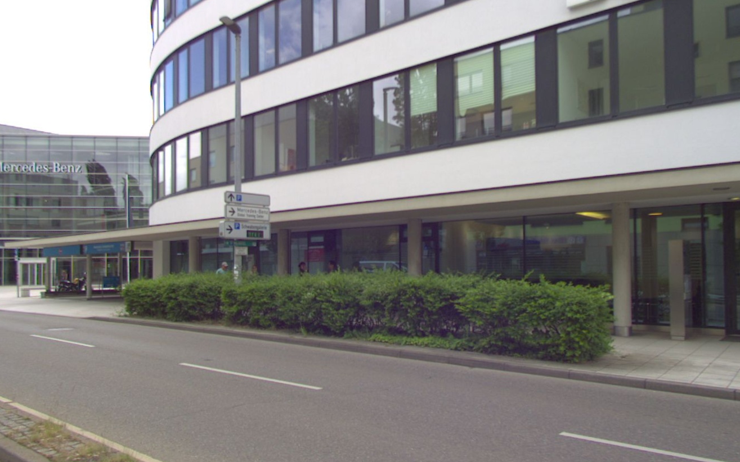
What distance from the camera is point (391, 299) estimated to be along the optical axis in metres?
11.3

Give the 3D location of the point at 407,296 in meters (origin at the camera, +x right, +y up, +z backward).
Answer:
(0.71, -1.25, -11.01)

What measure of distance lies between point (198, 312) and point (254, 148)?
698 centimetres

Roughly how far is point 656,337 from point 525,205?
4650mm

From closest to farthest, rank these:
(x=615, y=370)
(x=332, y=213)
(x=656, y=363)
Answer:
(x=615, y=370)
(x=656, y=363)
(x=332, y=213)

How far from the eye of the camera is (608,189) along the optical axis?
10928mm

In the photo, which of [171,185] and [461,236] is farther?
[171,185]

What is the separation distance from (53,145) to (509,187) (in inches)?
2404

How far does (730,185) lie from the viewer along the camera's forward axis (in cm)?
980

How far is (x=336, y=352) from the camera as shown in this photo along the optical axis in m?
11.4

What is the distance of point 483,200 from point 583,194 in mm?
2096

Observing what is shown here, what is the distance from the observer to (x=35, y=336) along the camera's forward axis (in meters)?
14.7

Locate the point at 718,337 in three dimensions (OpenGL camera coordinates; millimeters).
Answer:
(7503, -2248, -12613)

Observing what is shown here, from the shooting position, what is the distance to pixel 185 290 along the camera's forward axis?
50.8ft

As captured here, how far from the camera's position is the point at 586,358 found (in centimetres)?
891

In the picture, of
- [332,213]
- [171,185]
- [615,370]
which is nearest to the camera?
[615,370]

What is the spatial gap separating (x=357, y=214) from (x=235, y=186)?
9.88 metres

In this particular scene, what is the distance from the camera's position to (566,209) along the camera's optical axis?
12.3 metres

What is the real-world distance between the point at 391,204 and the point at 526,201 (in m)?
4.86

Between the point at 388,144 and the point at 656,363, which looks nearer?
the point at 656,363

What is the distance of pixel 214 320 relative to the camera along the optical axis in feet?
49.7

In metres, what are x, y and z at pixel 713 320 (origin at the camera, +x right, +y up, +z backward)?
(7.46, -1.90, -12.74)

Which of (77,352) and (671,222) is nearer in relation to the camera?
(77,352)
